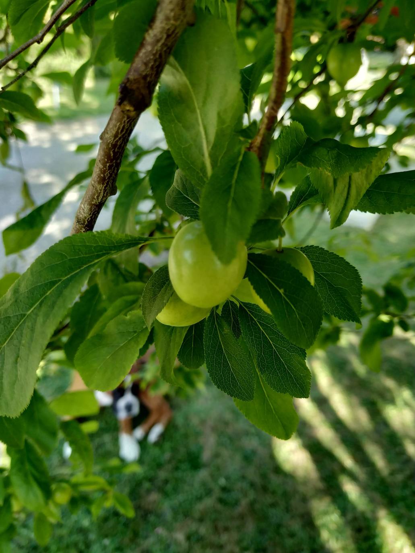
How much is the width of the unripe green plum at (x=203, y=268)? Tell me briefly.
About 3.3cm, judging by the image.
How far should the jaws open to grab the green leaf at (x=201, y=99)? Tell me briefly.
Probably around 3.4cm.
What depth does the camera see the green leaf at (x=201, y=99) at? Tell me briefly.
Approximately 23.6cm.
